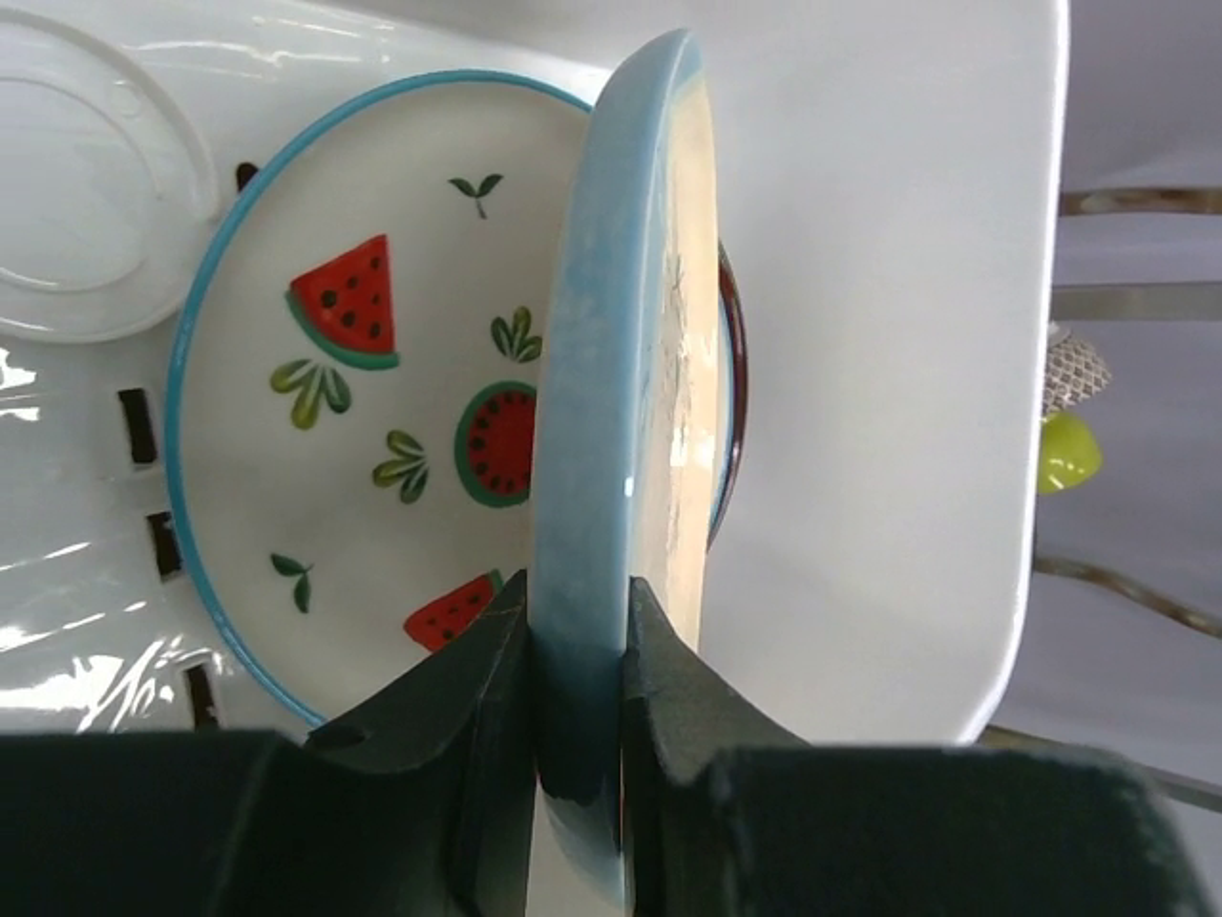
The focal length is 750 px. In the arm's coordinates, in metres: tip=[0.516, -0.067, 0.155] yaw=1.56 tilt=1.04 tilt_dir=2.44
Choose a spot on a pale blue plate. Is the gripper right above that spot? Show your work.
Pale blue plate: pixel (611, 421)
Going straight down, the gripper lands at: (352, 525)
Error right in the picture ≈ -0.029 m, after correcting for the viewing angle (in raw pixels, the point is right of the landing spot)
Error up in the picture ≈ 0.036 m
Picture right, in the arm's axes = (cos(yaw), sin(yaw)) = (cos(1.56), sin(1.56)) = (0.011, 1.000)
Picture up, in the arm's axes = (-sin(yaw), cos(yaw)) = (-1.000, 0.011)
Move = error right * picture right + error up * picture up = -0.029 * (0.011, 1.000) + 0.036 * (-1.000, 0.011) = (-0.036, -0.029) m
Target = tip + move = (0.516, -0.067) + (-0.036, -0.029) = (0.480, -0.096) m
Distance to move = sqrt((-0.036)^2 + (-0.029)^2) = 0.046 m
Lined up (within 0.02 m)? 0.046 >= 0.02, so no
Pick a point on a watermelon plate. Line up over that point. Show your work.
Watermelon plate: pixel (344, 440)
Going straight down, the gripper lands at: (352, 525)
Error right in the picture ≈ -0.001 m
Error up in the picture ≈ 0.024 m
Picture right, in the arm's axes = (cos(yaw), sin(yaw)) = (cos(1.56), sin(1.56)) = (0.011, 1.000)
Picture up, in the arm's axes = (-sin(yaw), cos(yaw)) = (-1.000, 0.011)
Move = error right * picture right + error up * picture up = -0.001 * (0.011, 1.000) + 0.024 * (-1.000, 0.011) = (-0.024, -0.001) m
Target = tip + move = (0.516, -0.067) + (-0.024, -0.001) = (0.492, -0.068) m
Distance to move = sqrt((-0.024)^2 + (-0.001)^2) = 0.024 m
Lined up before the move (within 0.02 m)? 0.024 >= 0.02, so no
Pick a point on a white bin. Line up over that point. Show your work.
White bin: pixel (898, 287)
Going straight down, the gripper lands at: (352, 525)
Error right in the picture ≈ 0.207 m
Error up in the picture ≈ 0.079 m
Picture right, in the arm's axes = (cos(yaw), sin(yaw)) = (cos(1.56), sin(1.56)) = (0.011, 1.000)
Picture up, in the arm's axes = (-sin(yaw), cos(yaw)) = (-1.000, 0.011)
Move = error right * picture right + error up * picture up = 0.207 * (0.011, 1.000) + 0.079 * (-1.000, 0.011) = (-0.077, 0.208) m
Target = tip + move = (0.516, -0.067) + (-0.077, 0.208) = (0.439, 0.141) m
Distance to move = sqrt((-0.077)^2 + 0.208^2) = 0.222 m
Lined up before the move (within 0.02 m)? 0.222 >= 0.02, so no
